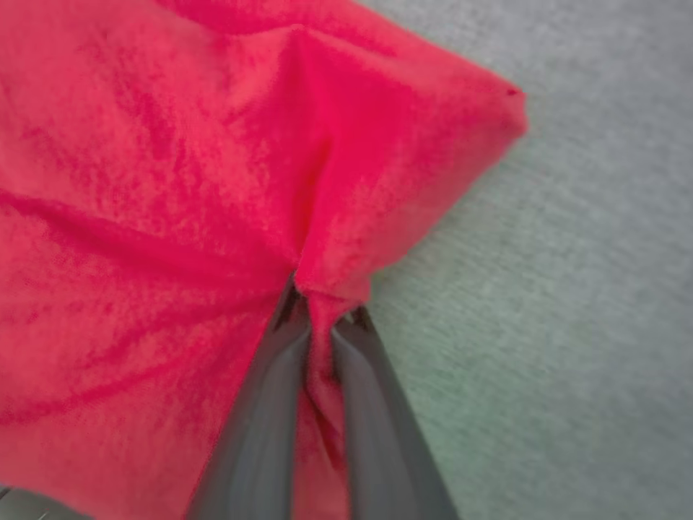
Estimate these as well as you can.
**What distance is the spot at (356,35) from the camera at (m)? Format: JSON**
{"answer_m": 0.086}

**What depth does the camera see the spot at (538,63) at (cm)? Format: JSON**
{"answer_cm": 8.9}

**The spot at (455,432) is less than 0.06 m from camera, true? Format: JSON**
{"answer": false}

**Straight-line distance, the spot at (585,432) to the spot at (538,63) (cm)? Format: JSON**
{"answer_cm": 10.0}

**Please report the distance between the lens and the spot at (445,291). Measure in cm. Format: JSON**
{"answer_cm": 9.9}

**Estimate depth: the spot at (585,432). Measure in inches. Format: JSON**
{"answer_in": 4.1}

